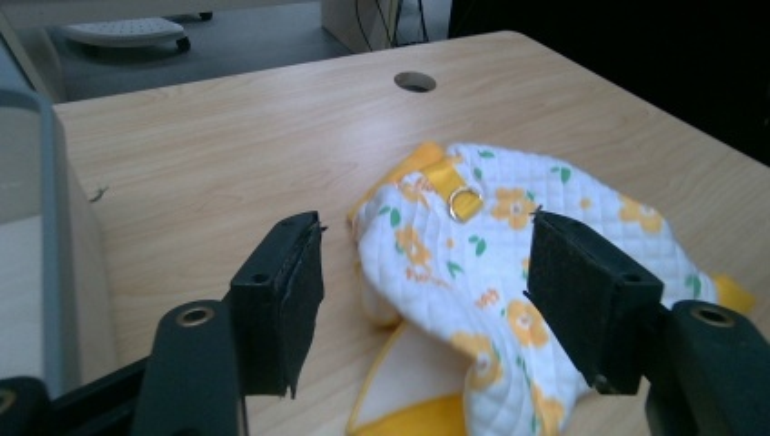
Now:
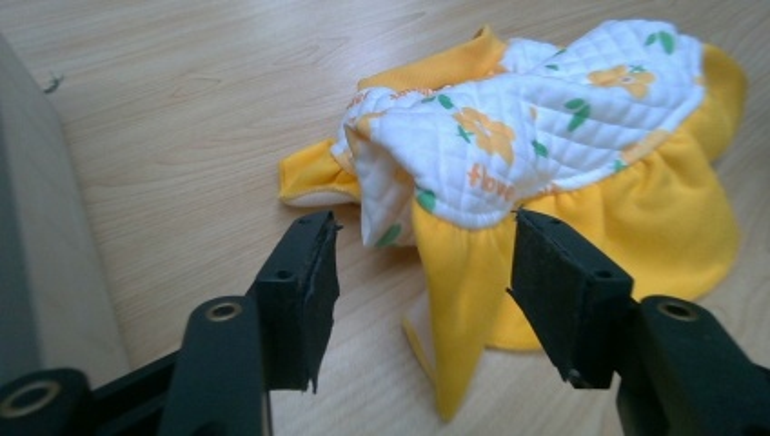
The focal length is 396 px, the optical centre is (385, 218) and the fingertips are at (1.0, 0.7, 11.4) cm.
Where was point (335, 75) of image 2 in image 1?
[342, 199]
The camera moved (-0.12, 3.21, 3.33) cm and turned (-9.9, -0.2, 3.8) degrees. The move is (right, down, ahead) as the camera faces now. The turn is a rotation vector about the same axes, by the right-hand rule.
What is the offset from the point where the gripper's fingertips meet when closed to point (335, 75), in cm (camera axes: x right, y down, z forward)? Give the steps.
Same point in image 1: (342, 199)
Lens distortion: small
With the camera's turn undone = (342, 199) rotated by (9.9, 0.2, -3.8) degrees = (339, 132)
Shift in y = 132 − 75 = 57 px
Pixels from centre = 132 − 218 = -86 px
Depth = (focal length × move down − pixels from centre × move ahead) ÷ shift = (396 × 3.21 − (-86) × 3.33) ÷ 57 = (1271.16 − (-286.38)) ÷ 57 = 1557.54 ÷ 57 = 27.3 cm
Right of the camera = (x − centre x) × depth ÷ focal length = (335 − 385) × 27.3 ÷ 396 = -3.4 cm
Down from the camera = (y − centre y) × depth ÷ focal length = (75 − 218) × 27.3 ÷ 396 = -9.9 cm
From the fingertips = (right, down, depth) − fingertips = (-3.4, -9.9, 27.3) − (1.0, 0.7, 11.4) = (-4.4, -10.6, 15.9) cm
Between the fingers? no
